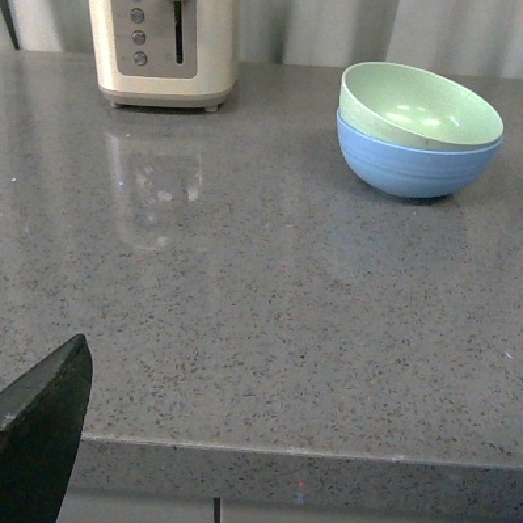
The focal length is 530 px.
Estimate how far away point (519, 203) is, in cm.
43.3
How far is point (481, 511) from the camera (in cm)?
23.6
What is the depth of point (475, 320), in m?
0.303
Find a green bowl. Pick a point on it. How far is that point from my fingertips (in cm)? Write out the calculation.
Where the fingertips would meet: pixel (301, 355), depth ≈ 10.2 cm
Green bowl: pixel (403, 105), depth ≈ 48.1 cm
Forward = object depth - fingertip depth = 48.1 - 10.2 = 37.9 cm
Right of the fingertips ≈ 12.7 cm
Down from the fingertips ≈ -15.0 cm
Straight-line distance = √(forward² + right² + down²) = √(37.9² + 12.7² + (-15.0)²) = 42.7 cm
